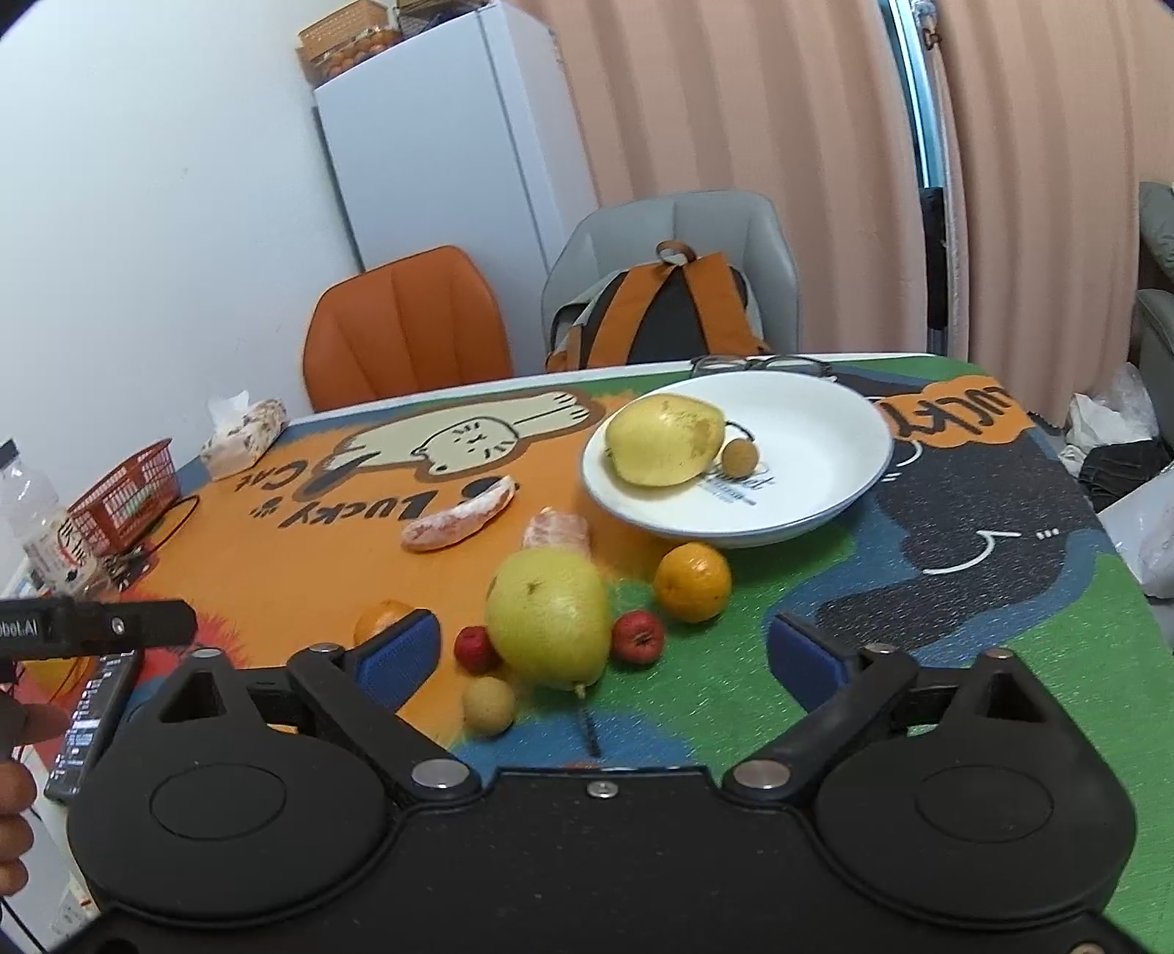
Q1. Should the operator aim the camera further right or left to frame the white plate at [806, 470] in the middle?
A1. right

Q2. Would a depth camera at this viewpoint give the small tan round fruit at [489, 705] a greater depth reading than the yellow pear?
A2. no

